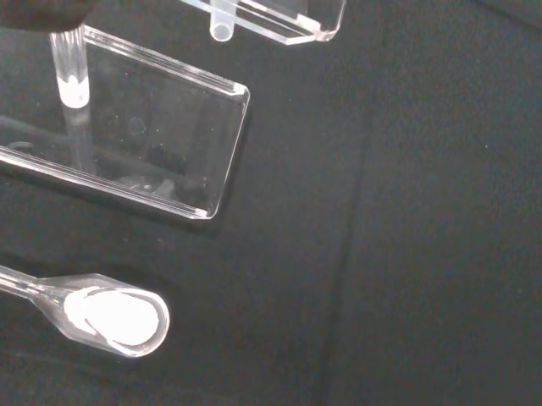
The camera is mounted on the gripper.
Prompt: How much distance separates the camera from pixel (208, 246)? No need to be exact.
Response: 31 centimeters

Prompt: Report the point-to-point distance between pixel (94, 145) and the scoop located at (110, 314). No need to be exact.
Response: 10 centimeters

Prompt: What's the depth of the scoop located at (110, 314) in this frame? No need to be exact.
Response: 27 centimeters

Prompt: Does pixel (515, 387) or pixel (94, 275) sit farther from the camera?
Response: Pixel (515, 387)

